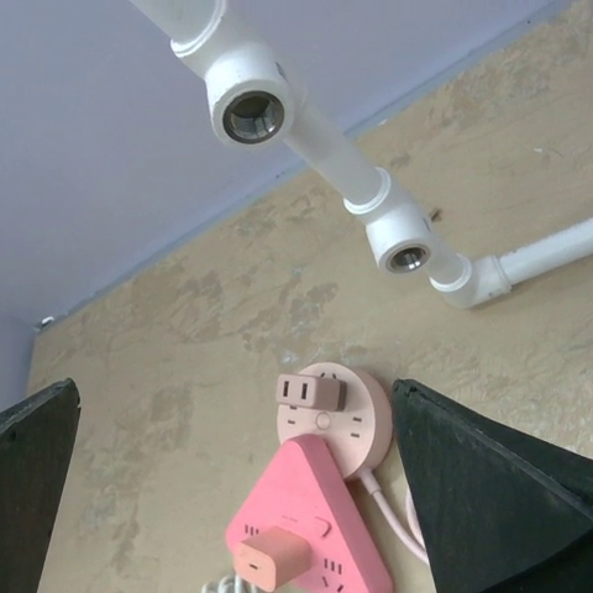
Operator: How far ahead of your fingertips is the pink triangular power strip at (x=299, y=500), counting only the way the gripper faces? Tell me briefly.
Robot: 3.7 inches forward.
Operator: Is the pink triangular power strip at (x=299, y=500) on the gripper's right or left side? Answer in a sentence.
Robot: Pretty sure it's right.
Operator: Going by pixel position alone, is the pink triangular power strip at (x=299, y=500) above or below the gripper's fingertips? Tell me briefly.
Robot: The pink triangular power strip at (x=299, y=500) appears below the gripper's fingertips in the photo.
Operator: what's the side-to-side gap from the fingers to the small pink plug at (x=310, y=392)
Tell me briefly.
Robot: Should be 2.2 inches right.
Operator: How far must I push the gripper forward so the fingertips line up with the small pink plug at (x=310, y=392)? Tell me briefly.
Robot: About 6.1 inches.
